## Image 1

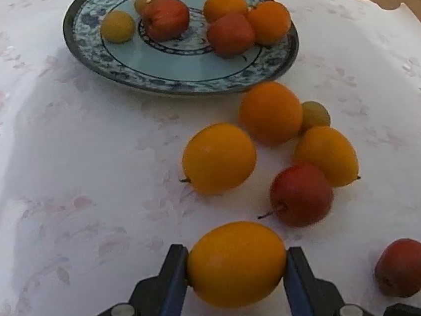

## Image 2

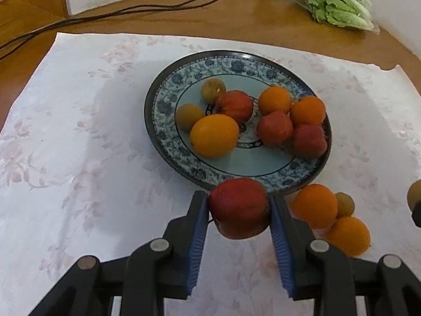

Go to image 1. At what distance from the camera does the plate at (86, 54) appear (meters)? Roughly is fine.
0.17 m

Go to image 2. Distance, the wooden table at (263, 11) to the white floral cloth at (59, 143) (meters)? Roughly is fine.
0.41 m

